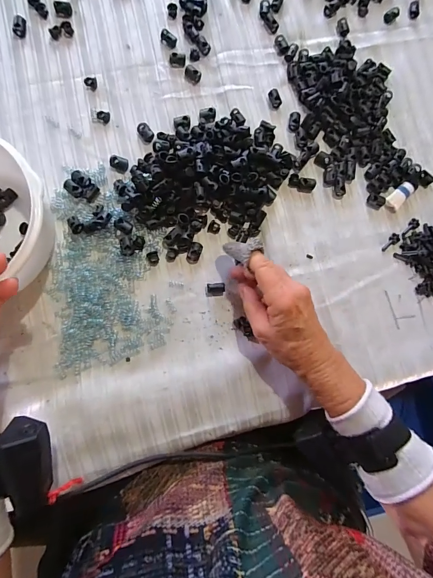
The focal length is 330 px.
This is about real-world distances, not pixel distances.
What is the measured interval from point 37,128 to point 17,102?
0.040 meters

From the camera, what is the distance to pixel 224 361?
1.176ft

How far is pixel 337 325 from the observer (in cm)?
37.1

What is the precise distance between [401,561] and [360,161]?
0.400 metres

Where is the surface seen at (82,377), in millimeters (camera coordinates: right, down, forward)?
(-139, 93, 345)

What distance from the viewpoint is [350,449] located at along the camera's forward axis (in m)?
0.312

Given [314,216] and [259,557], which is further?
[314,216]

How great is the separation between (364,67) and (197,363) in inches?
16.47

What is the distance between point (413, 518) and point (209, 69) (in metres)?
0.512

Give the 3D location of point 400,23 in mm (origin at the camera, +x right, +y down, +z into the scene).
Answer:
(250, -361, 449)

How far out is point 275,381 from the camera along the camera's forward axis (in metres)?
0.359

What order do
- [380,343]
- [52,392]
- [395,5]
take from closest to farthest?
[52,392] < [380,343] < [395,5]

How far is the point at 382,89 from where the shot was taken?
1.388ft

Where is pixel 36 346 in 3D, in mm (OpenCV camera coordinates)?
(-190, 61, 348)

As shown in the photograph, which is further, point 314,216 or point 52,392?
point 314,216

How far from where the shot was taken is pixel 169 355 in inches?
13.96

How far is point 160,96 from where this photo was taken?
1.300 ft

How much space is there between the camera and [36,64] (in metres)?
0.387

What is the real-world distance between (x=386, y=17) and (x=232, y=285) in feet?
1.402

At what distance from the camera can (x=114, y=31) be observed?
40.2 cm

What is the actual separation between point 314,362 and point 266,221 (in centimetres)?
16.9

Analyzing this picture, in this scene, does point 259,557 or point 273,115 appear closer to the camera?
point 259,557

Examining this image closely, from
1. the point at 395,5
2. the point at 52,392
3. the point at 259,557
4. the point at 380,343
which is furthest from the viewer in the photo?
the point at 395,5
